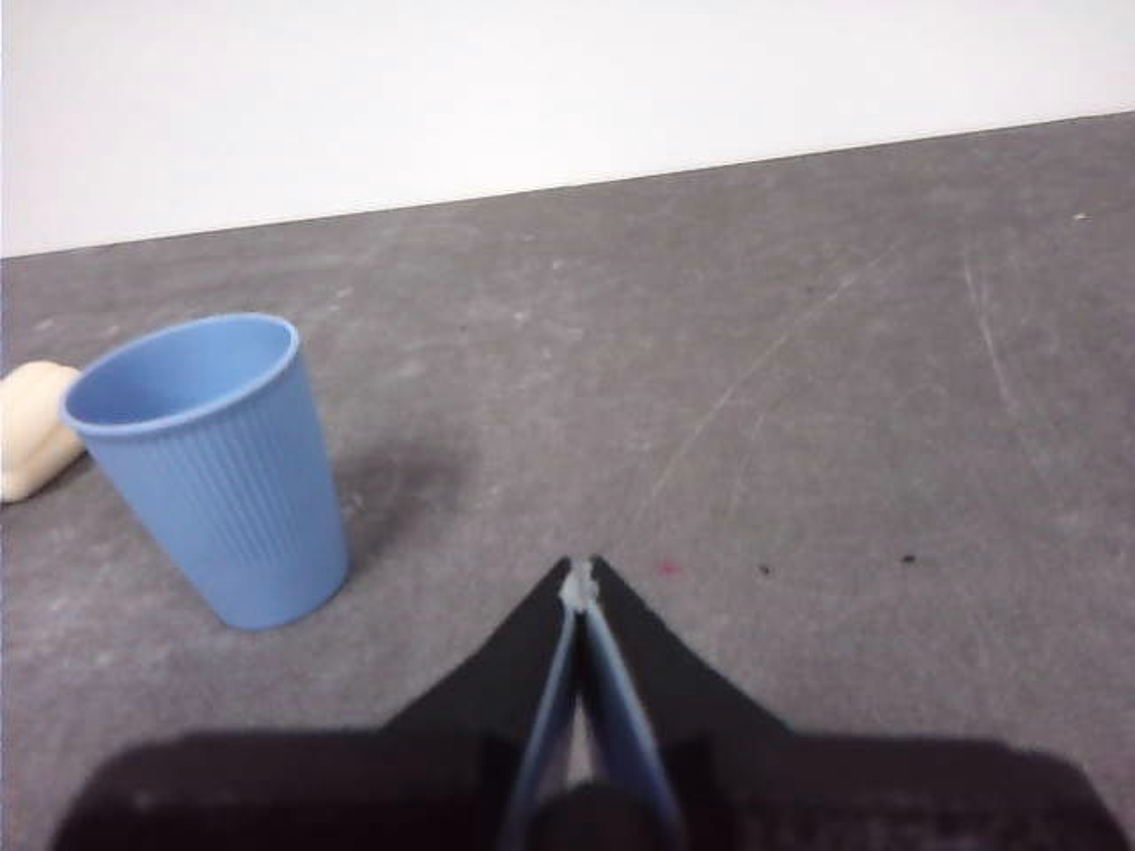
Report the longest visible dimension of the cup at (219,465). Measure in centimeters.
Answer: Somewhere around 12.2 cm.
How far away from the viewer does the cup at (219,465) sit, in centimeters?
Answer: Somewhere near 26.8 cm.
